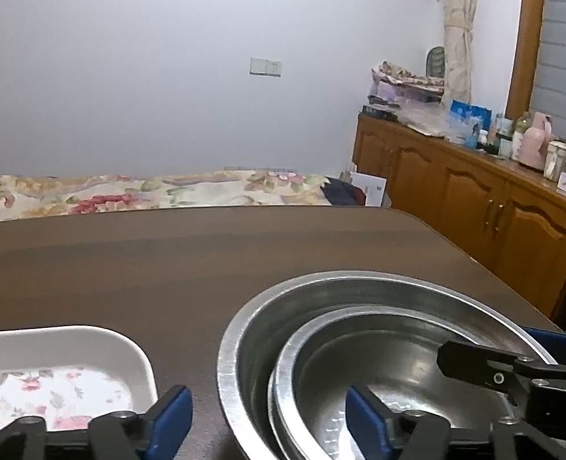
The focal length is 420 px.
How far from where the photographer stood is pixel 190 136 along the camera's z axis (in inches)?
85.27

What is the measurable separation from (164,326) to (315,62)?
86.77 inches

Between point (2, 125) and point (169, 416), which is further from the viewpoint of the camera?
point (2, 125)

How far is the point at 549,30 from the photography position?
5.145 feet

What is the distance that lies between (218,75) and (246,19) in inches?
13.46

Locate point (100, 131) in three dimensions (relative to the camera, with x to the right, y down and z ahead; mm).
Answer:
(-920, -532, 1984)

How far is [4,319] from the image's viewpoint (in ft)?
0.799

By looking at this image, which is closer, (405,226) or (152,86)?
(405,226)

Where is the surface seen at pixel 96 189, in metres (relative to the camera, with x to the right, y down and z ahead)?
(-0.614, -0.151, 1.301)

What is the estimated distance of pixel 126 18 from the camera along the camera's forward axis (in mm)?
1803

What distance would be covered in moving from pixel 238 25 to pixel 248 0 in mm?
154

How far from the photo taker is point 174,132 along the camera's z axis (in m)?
2.130

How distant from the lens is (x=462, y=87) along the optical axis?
2021 millimetres

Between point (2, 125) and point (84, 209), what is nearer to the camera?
point (84, 209)

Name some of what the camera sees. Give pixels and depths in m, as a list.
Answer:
- dark table [97,266]: 0.328 m
- big bowl [325,294]: 0.218 m
- white dish [1,351]: 0.176 m
- small bowl [405,357]: 0.213 m

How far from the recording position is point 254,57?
6.892 ft

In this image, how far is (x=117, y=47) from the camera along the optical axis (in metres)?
1.847

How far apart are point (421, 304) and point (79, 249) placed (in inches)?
11.41
